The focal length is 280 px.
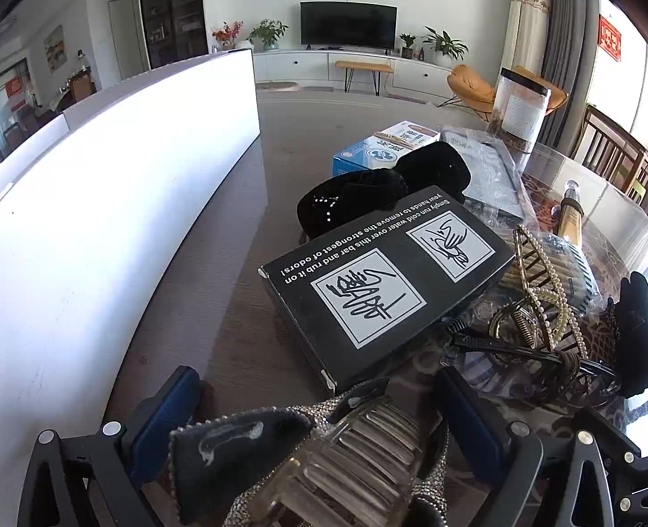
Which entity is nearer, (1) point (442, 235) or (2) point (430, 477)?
(2) point (430, 477)

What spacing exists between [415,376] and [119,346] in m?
0.145

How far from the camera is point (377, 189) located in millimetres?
132

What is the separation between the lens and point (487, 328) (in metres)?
0.122

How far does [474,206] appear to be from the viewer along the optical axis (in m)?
0.189

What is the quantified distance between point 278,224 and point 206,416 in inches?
4.79

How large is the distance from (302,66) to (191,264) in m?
2.957

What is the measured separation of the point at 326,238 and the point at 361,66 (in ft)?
8.485

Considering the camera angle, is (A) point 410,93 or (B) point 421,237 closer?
(B) point 421,237

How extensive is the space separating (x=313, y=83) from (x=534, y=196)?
9.319ft

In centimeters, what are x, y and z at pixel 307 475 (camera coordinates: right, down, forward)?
(-0.4, 5.8, 6.0)

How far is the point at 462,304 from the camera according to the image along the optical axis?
0.100 meters

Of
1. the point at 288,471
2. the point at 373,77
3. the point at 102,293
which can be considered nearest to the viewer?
the point at 288,471

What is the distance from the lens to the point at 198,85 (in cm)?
14.4

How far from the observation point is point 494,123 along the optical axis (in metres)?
0.331

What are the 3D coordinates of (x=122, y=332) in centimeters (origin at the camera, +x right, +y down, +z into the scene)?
(-10.1, 3.2, 11.0)

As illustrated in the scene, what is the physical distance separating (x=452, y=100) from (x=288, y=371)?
8.137 feet

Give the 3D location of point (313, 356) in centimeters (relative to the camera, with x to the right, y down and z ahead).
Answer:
(-0.3, 3.1, 8.8)

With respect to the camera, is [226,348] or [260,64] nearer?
[226,348]

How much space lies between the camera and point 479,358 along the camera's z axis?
0.110 meters

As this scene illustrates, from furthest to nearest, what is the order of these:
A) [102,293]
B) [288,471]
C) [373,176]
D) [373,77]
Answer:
[373,77] → [373,176] → [102,293] → [288,471]

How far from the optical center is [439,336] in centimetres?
12.1

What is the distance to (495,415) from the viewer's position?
2.63 inches
